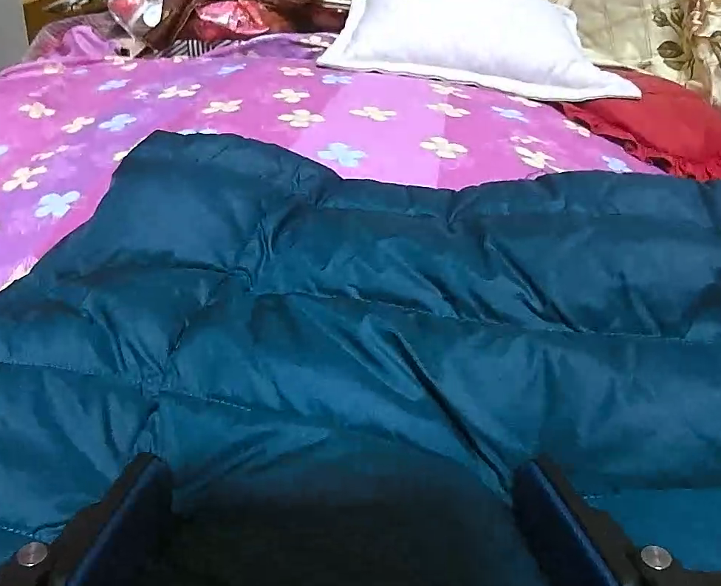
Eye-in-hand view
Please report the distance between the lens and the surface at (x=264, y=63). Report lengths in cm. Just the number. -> 53.5
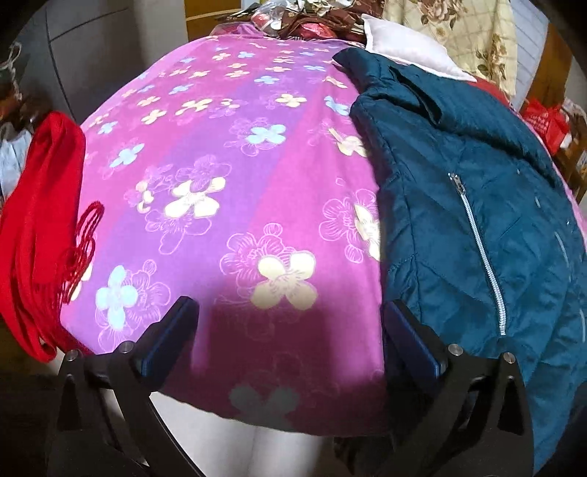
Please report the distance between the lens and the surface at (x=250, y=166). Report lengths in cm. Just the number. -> 17.1
